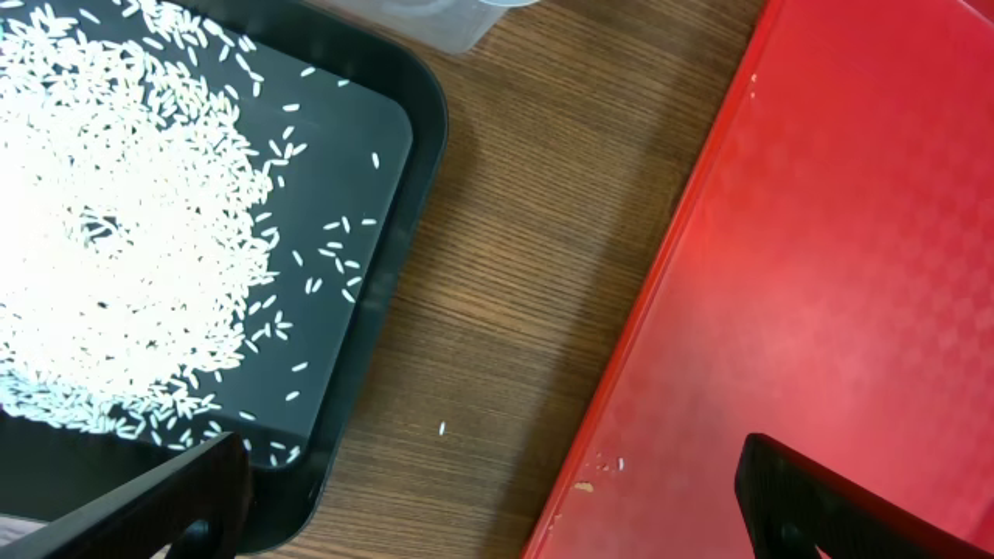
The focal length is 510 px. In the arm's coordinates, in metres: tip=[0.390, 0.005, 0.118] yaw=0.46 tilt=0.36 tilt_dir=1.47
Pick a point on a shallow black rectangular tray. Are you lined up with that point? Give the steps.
Shallow black rectangular tray: at (64, 466)
Going straight down, the gripper lands at: (439, 314)
Gap right in the image ≈ -0.142 m
Gap up in the image ≈ -0.051 m
Image right, in the arm's axes = (cos(yaw), sin(yaw)) = (cos(0.46), sin(0.46)) = (0.896, 0.444)
Image up, in the arm's axes = (-sin(yaw), cos(yaw)) = (-0.444, 0.896)
Move = gap right * image right + gap up * image up = -0.142 * (0.896, 0.444) + (-0.051) * (-0.444, 0.896) = (-0.105, -0.109) m
Goal = tip + move = (0.390, 0.005) + (-0.105, -0.109) = (0.285, -0.104) m
Distance to move = sqrt((-0.105)^2 + (-0.109)^2) = 0.151 m
Lined up (within 0.02 m)? 0.151 >= 0.02, so no
